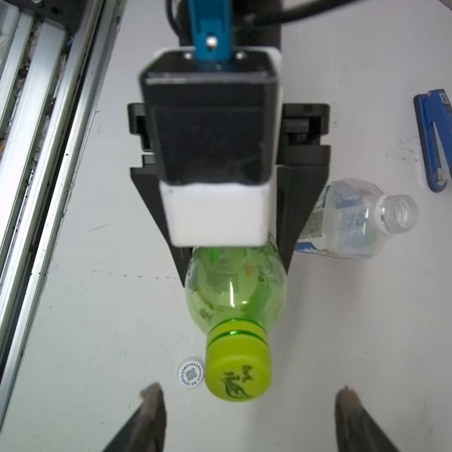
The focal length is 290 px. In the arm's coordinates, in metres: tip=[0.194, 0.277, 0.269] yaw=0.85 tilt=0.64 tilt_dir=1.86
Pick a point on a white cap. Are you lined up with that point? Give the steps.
White cap: pixel (190, 375)
Where the gripper would land if lowered vertically: (222, 374)
Offset right in the picture ~ 0.030 m (measured parallel to the ground, though from here the point appears left of the landing spot)
Offset up in the picture ~ -0.081 m
Picture right, in the arm's axes = (cos(yaw), sin(yaw)) = (cos(0.85), sin(0.85)) = (0.660, 0.751)
Picture up, in the arm's axes = (-sin(yaw), cos(yaw)) = (-0.751, 0.660)
Move = offset right * picture right + offset up * picture up = 0.030 * (0.660, 0.751) + (-0.081) * (-0.751, 0.660) = (0.081, -0.031) m
New position = tip + move = (0.194, 0.277) + (0.081, -0.031) = (0.275, 0.246) m
Length of the move = sqrt(0.081**2 + (-0.031)**2) = 0.087 m
Lined up (within 0.02 m)? 0.087 >= 0.02, so no
